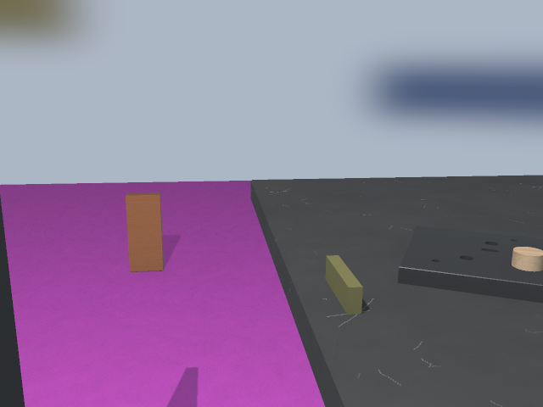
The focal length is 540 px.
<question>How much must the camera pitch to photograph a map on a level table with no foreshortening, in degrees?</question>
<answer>76°</answer>
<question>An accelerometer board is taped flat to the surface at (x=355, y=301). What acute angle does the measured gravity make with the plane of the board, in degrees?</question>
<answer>0°</answer>
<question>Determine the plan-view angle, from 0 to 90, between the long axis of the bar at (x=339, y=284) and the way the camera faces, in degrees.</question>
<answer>8°</answer>
